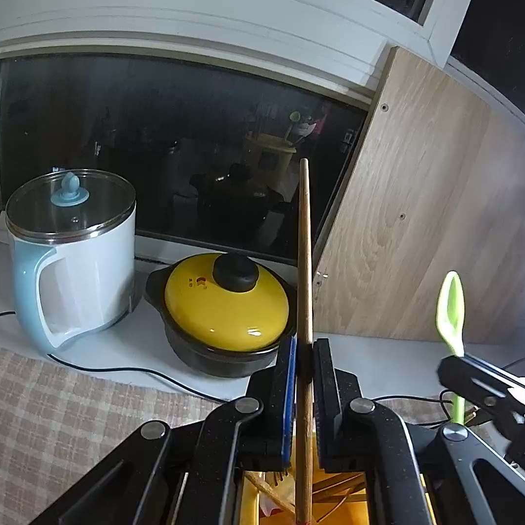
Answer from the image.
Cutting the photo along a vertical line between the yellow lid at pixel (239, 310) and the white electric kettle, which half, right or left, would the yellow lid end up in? right
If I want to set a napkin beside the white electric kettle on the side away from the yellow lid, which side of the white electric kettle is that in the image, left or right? left
